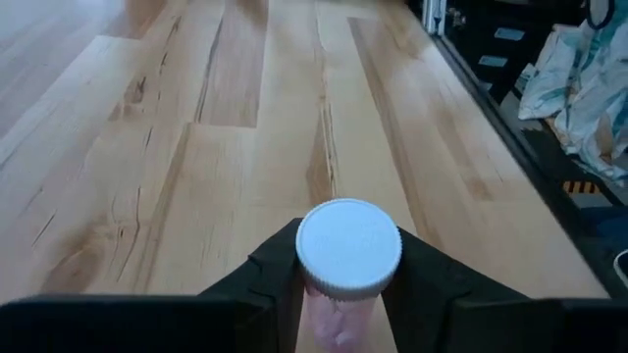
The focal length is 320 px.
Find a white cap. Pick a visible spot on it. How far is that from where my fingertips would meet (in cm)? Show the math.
Where the fingertips would meet: at (345, 234), depth ≈ 11.0 cm
White cap: at (347, 234), depth ≈ 8.1 cm
Forward = object depth − fingertip depth = 8.1 − 11.0 = -2.9 cm
Right of the fingertips ≈ -0.2 cm
Down from the fingertips ≈ -0.5 cm
Straight-line distance = √(forward² + right² + down²) = √((-2.9)² + (-0.2)² + (-0.5)²) = 2.9 cm
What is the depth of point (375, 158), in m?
0.205
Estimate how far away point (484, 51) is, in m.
0.488
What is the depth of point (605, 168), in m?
1.723
